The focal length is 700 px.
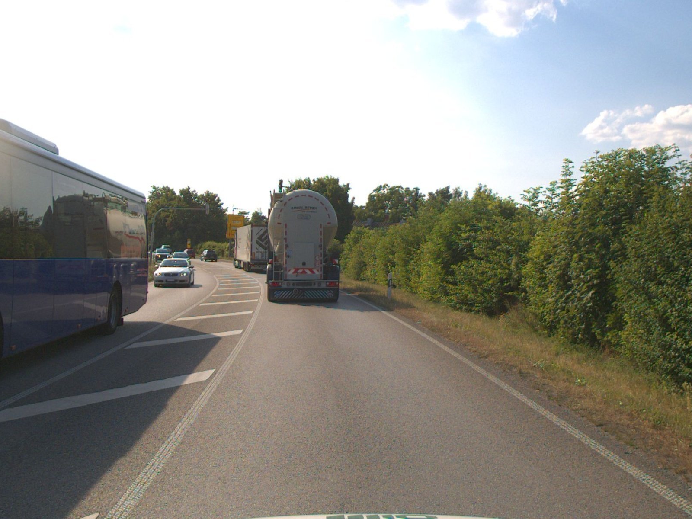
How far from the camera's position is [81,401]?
7.43 meters

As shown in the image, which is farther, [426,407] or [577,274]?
[577,274]

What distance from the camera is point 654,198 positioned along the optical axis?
10357 mm

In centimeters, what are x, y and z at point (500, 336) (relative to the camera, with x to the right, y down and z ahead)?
(303, 145, 1377)

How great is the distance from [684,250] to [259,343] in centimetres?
710

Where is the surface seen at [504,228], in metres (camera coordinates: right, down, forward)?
(4.09, -0.77, 18.04)

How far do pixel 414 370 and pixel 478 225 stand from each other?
498 inches

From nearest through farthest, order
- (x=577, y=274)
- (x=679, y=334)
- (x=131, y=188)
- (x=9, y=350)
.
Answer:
1. (x=9, y=350)
2. (x=679, y=334)
3. (x=577, y=274)
4. (x=131, y=188)

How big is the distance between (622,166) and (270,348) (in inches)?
283

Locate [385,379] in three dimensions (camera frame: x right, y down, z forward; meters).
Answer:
(0.51, 1.47, 8.94)

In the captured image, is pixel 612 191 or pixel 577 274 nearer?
pixel 612 191

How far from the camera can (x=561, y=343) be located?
13.2 m

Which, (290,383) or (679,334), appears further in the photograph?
(679,334)

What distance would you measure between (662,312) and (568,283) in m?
4.48

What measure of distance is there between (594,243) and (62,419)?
372 inches

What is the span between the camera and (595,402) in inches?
293

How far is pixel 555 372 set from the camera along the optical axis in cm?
929

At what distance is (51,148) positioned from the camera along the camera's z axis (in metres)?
10.4

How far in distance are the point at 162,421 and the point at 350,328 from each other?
897 centimetres

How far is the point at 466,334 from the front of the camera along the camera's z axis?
13928mm

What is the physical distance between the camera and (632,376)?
9.72m

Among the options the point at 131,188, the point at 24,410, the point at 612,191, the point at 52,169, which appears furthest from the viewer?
the point at 131,188

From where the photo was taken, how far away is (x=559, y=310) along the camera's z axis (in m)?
13.8
